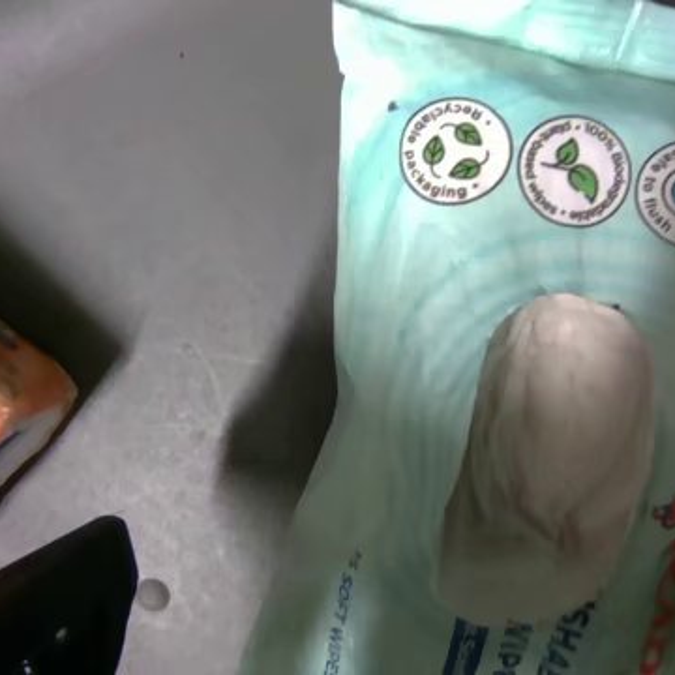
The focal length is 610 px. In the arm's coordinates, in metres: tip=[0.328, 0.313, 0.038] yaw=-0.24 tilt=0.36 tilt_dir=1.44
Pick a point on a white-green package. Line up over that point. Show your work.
White-green package: at (608, 150)
Where the gripper would land: (418, 511)
Error right in the image ~ 0.026 m
Error up in the image ~ 0.061 m
Image right, in the arm's axes = (cos(yaw), sin(yaw)) = (cos(-0.24), sin(-0.24)) = (0.971, -0.238)
Image up, in the arm's axes = (-sin(yaw), cos(yaw)) = (0.238, 0.971)
Move = error right * image right + error up * image up = 0.026 * (0.971, -0.238) + 0.061 * (0.238, 0.971) = (0.040, 0.053) m
New position = tip + move = (0.328, 0.313) + (0.040, 0.053) = (0.368, 0.366) m
Distance to move = sqrt(0.040**2 + 0.053**2) = 0.066 m
Lined up already (within 0.02 m)? 0.066 >= 0.02, so no
